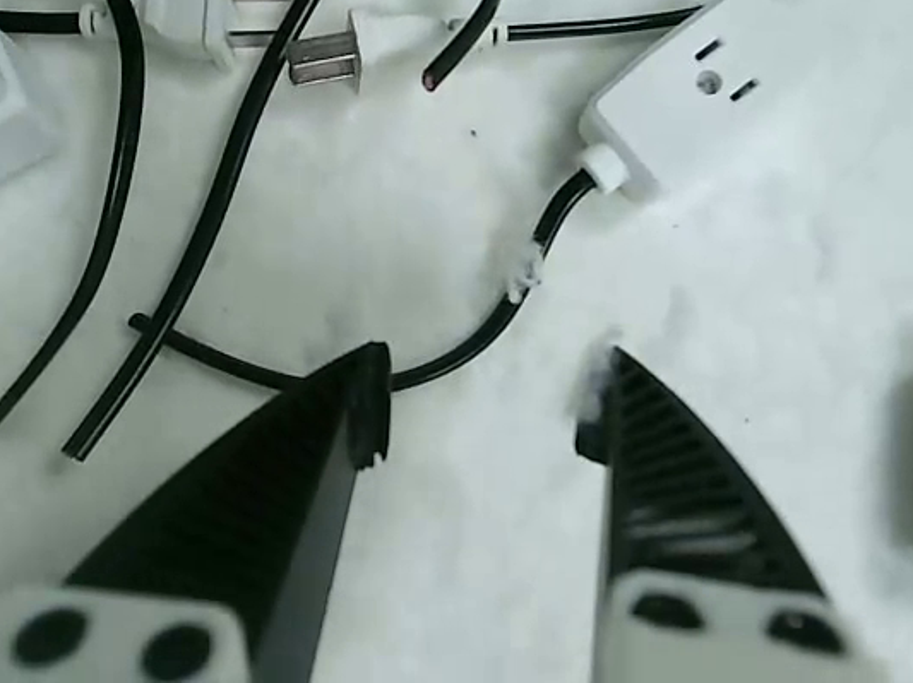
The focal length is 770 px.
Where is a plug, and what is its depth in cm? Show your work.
Pixel: (692, 100)
Opposite edges: (602, 165), (793, 27)
Span in pixels = √((793 − 602)² + (165 − 27)²) = 236 px
Real span ≈ 5.5 cm
Depth = focal length × real span ÷ span in pixels = 770 × 5.5 ÷ 236 = 17.9 cm
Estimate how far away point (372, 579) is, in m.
0.169
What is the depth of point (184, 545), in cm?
8.8
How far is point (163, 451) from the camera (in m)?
0.175
